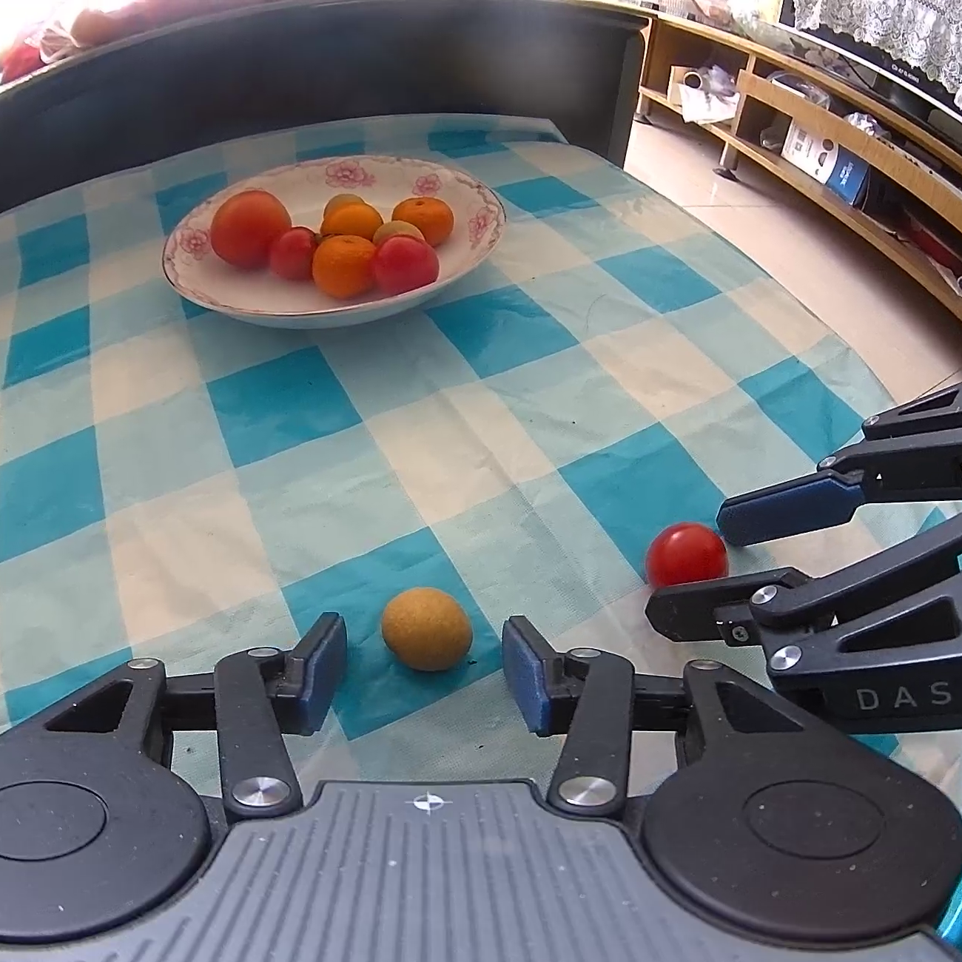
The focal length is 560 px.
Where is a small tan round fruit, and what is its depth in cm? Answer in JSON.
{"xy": [426, 630], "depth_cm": 14.7}
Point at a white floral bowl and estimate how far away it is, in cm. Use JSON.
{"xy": [474, 256], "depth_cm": 24.6}
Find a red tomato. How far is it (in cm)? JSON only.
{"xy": [685, 553], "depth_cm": 16.4}
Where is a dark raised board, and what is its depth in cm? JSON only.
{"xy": [208, 97], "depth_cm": 29.1}
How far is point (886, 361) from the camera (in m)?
0.70
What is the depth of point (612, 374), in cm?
23.8
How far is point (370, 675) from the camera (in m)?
0.16
